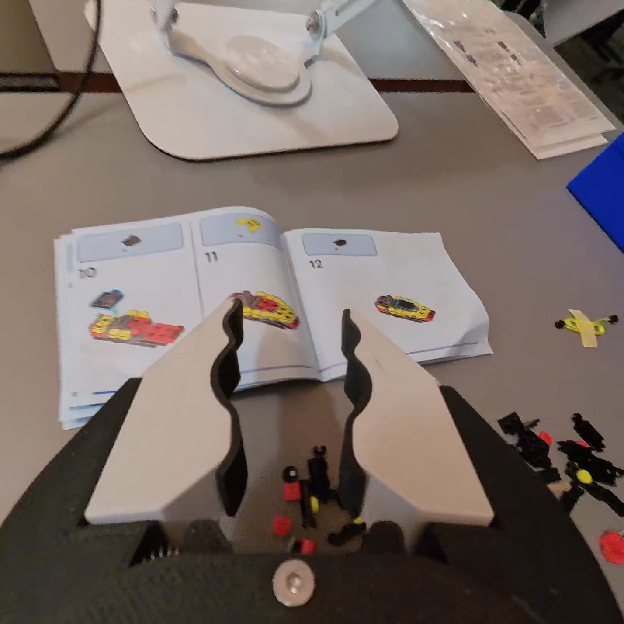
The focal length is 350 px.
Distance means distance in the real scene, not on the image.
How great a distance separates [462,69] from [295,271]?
1.280ft

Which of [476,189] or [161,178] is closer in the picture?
[161,178]

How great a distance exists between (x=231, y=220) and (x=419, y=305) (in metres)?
0.136

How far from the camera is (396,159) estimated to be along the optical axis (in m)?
0.326

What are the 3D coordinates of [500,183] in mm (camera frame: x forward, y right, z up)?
(367, 185, 123)

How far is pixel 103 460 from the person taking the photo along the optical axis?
68 mm

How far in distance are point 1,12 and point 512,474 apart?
1.264ft

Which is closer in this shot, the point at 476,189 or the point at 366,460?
the point at 366,460

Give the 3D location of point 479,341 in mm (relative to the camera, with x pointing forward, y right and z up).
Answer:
(254, 119, -24)

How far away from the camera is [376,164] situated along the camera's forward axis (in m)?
0.313

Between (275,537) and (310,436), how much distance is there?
0.164 feet

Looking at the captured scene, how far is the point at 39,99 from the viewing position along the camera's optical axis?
226 mm

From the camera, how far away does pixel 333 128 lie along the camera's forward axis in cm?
31.0

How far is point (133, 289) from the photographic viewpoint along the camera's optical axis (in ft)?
0.584

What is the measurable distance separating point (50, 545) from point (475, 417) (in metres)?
0.087

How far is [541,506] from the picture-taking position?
6.3 centimetres

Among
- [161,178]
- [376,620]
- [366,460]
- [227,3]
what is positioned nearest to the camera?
[376,620]

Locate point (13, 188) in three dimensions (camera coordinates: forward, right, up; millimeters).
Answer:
(193, -163, 66)

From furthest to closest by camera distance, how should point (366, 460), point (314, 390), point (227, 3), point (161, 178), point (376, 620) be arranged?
point (227, 3) > point (161, 178) > point (314, 390) > point (366, 460) > point (376, 620)

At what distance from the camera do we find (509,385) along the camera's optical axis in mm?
246

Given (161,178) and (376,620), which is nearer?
(376,620)

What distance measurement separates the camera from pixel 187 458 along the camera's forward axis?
0.069 metres

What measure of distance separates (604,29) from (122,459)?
4.405 metres
